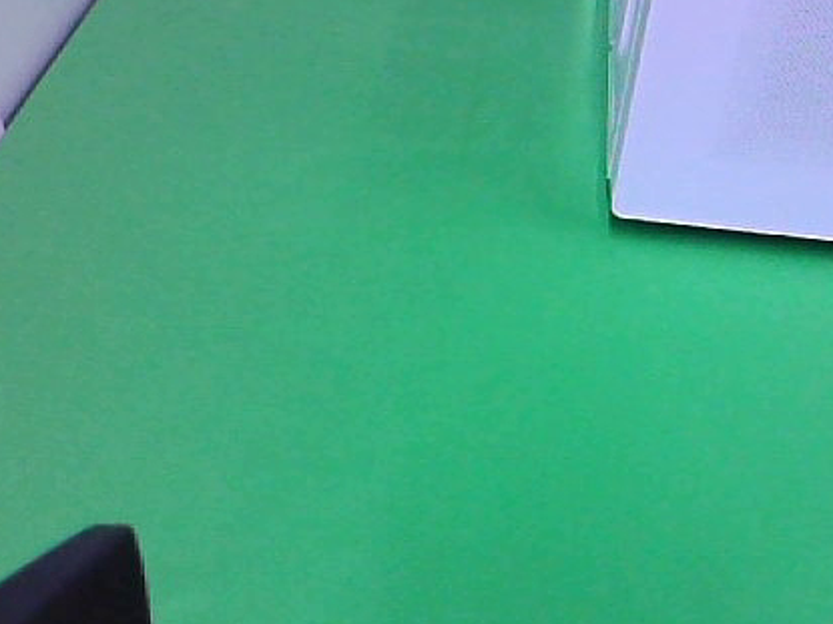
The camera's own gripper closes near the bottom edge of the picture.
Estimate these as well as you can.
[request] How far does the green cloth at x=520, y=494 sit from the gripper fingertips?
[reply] 319 millimeters.
